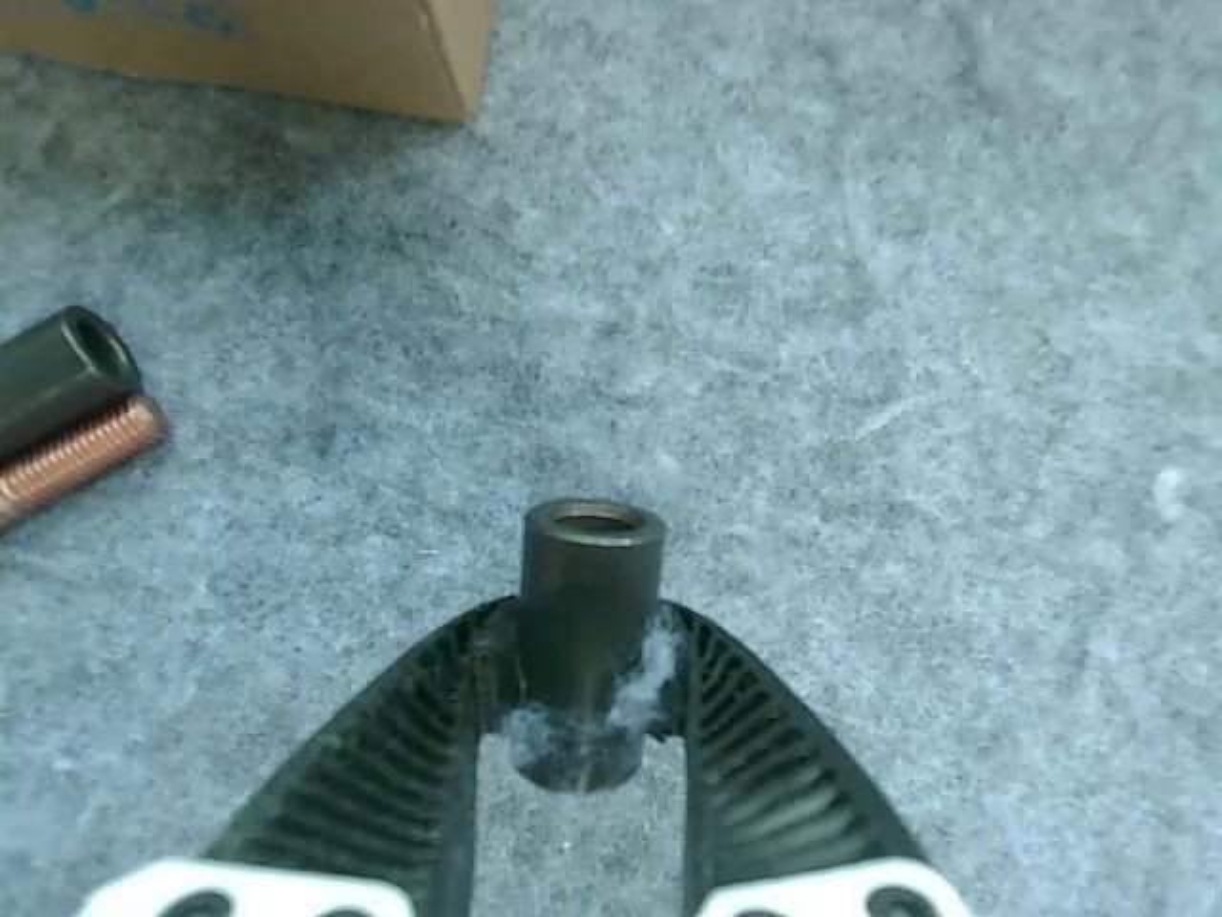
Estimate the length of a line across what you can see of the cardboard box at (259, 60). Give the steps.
Real span ≈ 8.1 cm
Opposite edges: (60, 60), (484, 60)
Span in pixels = 484 − 60 = 424 px
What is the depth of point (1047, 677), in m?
0.152
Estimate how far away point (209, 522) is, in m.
0.157
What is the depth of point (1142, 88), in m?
0.161
